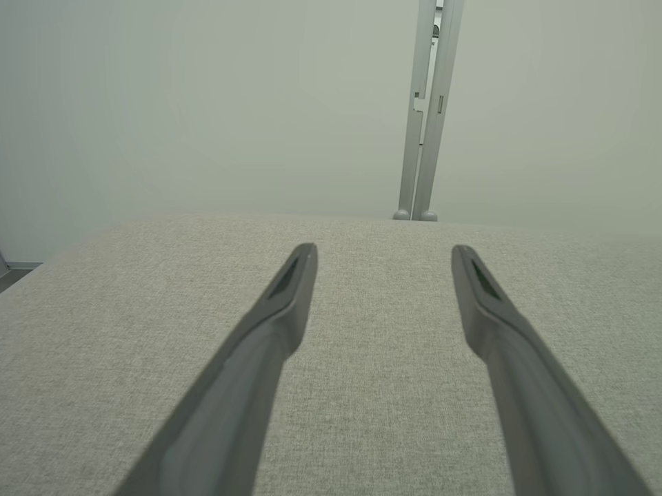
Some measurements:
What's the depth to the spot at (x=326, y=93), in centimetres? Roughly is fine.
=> 68 centimetres
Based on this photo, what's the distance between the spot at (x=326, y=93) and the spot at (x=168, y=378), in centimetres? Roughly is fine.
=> 60 centimetres
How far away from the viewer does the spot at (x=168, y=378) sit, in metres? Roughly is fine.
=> 0.25 metres
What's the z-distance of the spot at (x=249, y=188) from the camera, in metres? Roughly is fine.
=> 0.79 metres
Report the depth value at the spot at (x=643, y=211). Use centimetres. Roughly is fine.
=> 75 centimetres
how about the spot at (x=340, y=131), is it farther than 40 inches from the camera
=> nope
